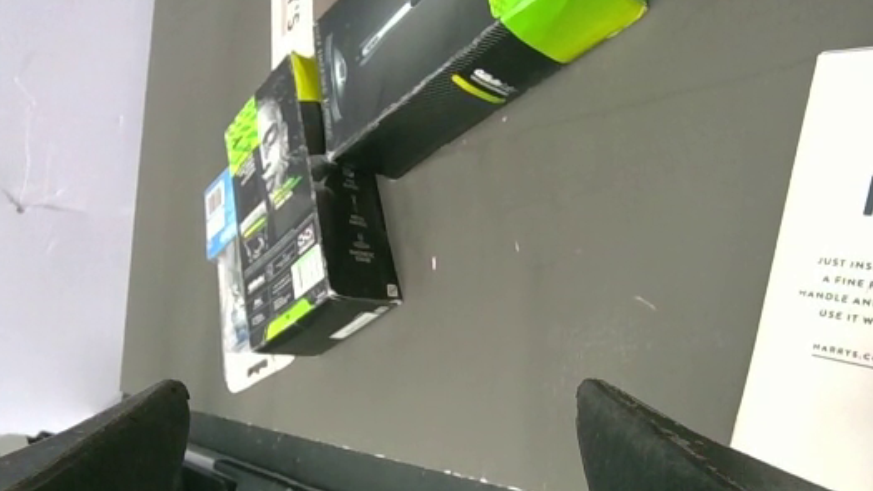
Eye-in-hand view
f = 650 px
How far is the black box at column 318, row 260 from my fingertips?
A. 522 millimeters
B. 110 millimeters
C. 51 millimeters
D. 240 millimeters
D
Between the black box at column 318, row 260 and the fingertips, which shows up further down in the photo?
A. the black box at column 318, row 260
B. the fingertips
B
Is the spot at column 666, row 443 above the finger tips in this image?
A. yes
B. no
B
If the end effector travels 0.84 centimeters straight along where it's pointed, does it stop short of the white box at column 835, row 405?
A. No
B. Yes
B
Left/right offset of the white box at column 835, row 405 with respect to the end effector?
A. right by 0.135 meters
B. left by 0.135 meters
A
